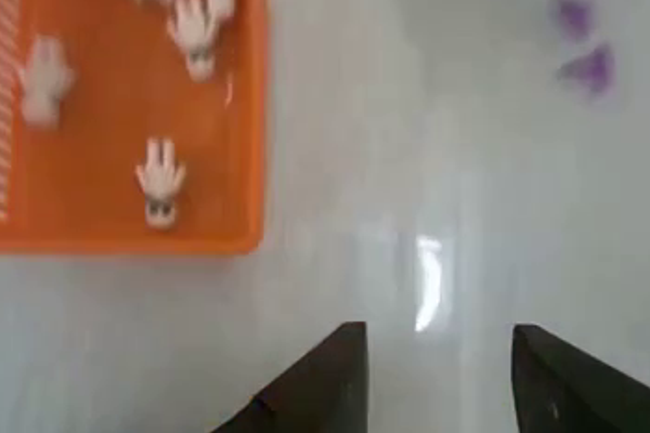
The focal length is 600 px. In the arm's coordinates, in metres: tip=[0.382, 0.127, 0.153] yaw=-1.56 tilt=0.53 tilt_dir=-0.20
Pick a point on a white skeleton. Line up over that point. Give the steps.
White skeleton: at (45, 75)
Going straight down, the gripper lands at: (369, 349)
Gap right in the image ≈ -0.133 m
Gap up in the image ≈ 0.107 m
Image right, in the arm's axes = (cos(yaw), sin(yaw)) = (cos(-1.56), sin(-1.56)) = (0.011, -1.000)
Image up, in the arm's axes = (-sin(yaw), cos(yaw)) = (1.000, 0.011)
Move = gap right * image right + gap up * image up = -0.133 * (0.011, -1.000) + 0.107 * (1.000, 0.011) = (0.106, 0.134) m
Goal = tip + move = (0.382, 0.127) + (0.106, 0.134) = (0.488, 0.261) m
Length of the move = sqrt(0.106^2 + 0.134^2) = 0.171 m
Lined up before moving (within 0.02 m)? 0.171 >= 0.02, so no
